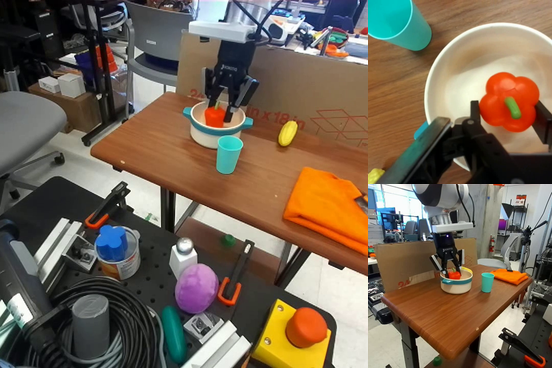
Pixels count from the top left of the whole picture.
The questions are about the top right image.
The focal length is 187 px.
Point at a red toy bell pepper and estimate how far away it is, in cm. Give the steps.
Location: (501, 88)
Edges: (502, 127), (518, 76)
Apparent size = √((518 − 502)² + (127 − 76)²) = 53 px
Physical size ≈ 4.3 cm
Distance from the camera = focal length × physical size ÷ apparent size = 187 × 4.3 ÷ 53 = 15.2 cm
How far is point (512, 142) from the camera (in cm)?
20.6
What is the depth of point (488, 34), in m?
0.169
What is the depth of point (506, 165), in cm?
7.8
